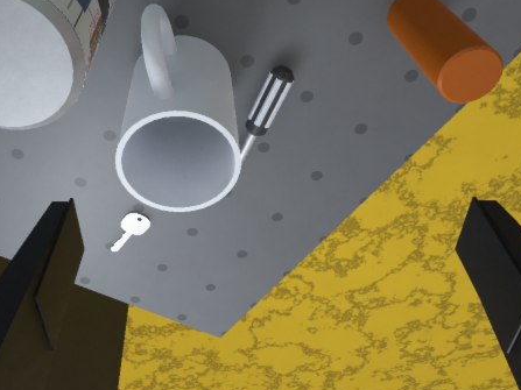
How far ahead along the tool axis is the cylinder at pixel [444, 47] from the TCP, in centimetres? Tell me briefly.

Approximately 14.7 centimetres.

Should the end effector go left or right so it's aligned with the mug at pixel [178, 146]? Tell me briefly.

Hmm, left.

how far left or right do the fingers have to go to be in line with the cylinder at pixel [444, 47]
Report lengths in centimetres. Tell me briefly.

Roughly 9.7 centimetres to the right for the cylinder at pixel [444, 47].

